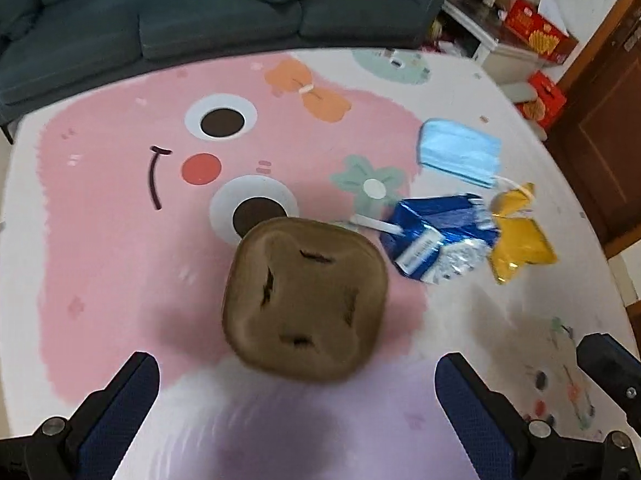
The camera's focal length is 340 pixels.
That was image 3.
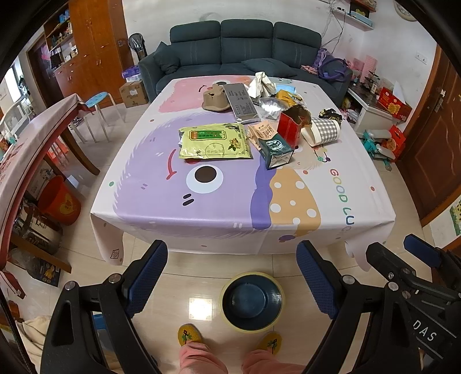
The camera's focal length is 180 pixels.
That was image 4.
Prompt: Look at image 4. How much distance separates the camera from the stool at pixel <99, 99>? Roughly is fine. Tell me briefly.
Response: The stool at pixel <99, 99> is at a depth of 114 centimetres.

